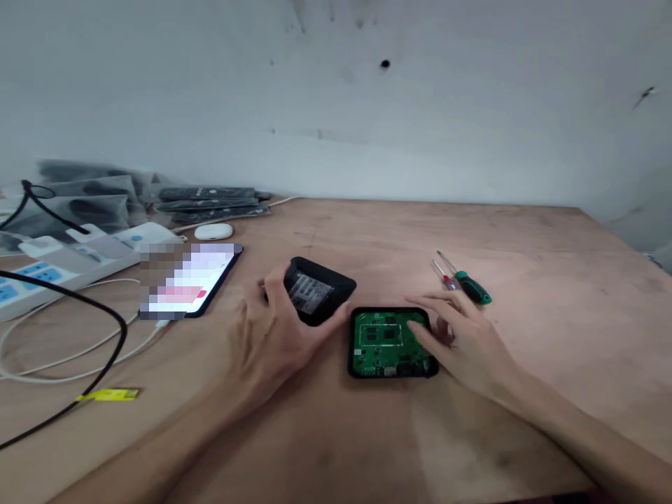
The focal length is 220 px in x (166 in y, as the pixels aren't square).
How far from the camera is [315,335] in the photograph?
262 millimetres

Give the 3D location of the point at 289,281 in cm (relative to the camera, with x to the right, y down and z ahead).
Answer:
(-6.0, 5.3, 31.8)

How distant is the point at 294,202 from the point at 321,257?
22.9 centimetres

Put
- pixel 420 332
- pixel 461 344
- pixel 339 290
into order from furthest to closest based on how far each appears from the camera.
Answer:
pixel 339 290, pixel 420 332, pixel 461 344

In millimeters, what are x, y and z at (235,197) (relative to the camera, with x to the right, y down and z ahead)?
(-200, -149, 508)

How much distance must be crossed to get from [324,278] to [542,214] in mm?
622

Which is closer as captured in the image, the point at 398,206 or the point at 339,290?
the point at 339,290

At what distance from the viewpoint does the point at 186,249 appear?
49.9 cm

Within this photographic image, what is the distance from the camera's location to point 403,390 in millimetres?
245

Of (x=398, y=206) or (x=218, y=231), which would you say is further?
(x=398, y=206)

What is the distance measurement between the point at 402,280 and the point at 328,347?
172mm

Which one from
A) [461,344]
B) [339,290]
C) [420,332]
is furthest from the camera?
[339,290]

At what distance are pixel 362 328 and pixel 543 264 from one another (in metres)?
0.399

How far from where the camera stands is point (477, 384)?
0.650ft

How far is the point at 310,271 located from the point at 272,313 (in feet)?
0.286

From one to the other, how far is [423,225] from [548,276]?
0.907 feet

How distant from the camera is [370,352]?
0.918 feet

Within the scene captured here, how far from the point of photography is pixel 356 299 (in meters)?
0.335

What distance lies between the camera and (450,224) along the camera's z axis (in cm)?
46.7

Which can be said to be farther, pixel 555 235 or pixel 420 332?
pixel 555 235

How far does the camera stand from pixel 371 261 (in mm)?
397

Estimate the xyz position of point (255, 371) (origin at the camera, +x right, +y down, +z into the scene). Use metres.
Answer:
(-0.077, 0.156, 0.235)

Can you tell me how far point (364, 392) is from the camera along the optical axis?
9.92 inches
